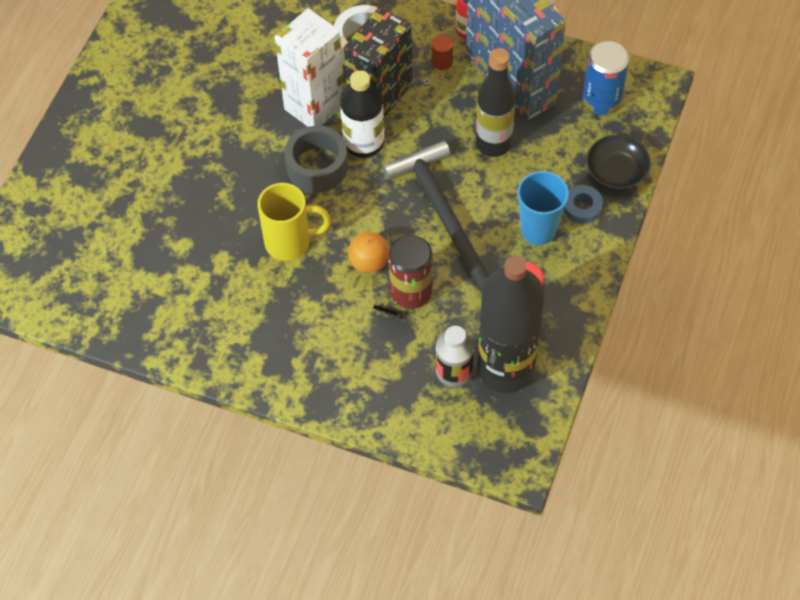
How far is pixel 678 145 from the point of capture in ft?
11.949

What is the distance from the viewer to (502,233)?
2534 mm

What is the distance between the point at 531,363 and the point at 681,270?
48.18 inches

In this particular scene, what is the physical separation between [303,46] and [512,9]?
1.096 ft

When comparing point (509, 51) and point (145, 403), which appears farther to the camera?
point (145, 403)

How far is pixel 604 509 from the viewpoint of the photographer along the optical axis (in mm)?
3210

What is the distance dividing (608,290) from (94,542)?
4.236ft

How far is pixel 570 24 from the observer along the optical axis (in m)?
3.819

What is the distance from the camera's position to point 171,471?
128.62 inches

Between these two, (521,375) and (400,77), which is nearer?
(521,375)

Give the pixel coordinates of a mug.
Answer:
(293, 231)

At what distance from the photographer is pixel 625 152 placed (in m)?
2.600

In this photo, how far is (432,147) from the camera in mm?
2587

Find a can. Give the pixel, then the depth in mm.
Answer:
(410,271), 2365 mm

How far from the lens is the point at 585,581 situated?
10.292ft

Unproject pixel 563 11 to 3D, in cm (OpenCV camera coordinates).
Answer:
(39.9, -70.4, 383.9)

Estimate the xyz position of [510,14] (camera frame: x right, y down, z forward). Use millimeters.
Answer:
(174, -449, 2477)

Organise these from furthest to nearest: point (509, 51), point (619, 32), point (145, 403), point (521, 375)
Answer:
point (619, 32) → point (145, 403) → point (509, 51) → point (521, 375)

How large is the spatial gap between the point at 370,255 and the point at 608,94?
492 millimetres
